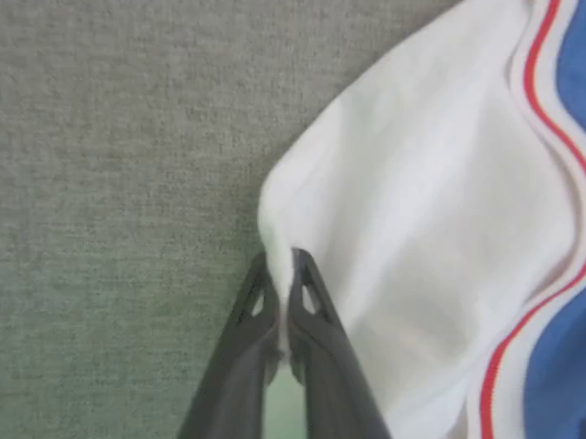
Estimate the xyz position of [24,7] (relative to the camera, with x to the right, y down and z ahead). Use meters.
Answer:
(-0.061, -0.048, 0.088)

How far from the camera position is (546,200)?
0.107m

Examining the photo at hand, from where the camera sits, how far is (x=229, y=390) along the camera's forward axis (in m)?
0.065

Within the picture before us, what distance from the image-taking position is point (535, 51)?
0.369 feet

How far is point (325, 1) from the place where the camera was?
10.7 centimetres

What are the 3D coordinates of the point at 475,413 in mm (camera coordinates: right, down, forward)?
(53, 56, 116)

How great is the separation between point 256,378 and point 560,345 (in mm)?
104

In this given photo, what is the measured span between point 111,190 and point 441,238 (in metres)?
0.085

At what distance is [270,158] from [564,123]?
0.081m

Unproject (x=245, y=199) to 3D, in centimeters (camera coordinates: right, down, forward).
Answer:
(-1.2, -0.6, 10.6)

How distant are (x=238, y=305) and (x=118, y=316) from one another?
0.036 metres

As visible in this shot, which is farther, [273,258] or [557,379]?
[557,379]

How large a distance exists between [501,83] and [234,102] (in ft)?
0.237

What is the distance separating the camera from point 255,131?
10.5 centimetres

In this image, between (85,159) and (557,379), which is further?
(557,379)

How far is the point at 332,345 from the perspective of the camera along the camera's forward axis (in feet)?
0.242

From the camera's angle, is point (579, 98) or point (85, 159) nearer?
point (85, 159)

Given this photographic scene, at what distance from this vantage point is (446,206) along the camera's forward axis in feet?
0.358

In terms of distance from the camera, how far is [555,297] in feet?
0.370

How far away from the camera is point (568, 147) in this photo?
11.2 centimetres

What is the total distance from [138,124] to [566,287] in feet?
0.396
